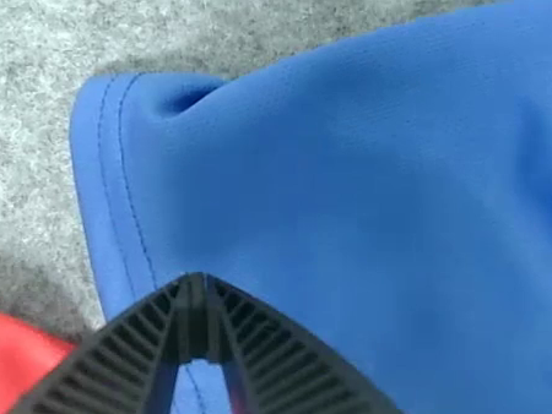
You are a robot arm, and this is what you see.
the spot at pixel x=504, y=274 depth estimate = 15.0 centimeters
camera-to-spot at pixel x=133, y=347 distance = 9.9 centimeters
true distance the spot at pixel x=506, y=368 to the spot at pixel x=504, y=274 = 2.5 centimeters
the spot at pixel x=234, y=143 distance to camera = 13.4 centimeters
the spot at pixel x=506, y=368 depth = 15.2 centimeters
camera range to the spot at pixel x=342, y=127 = 14.3 centimeters
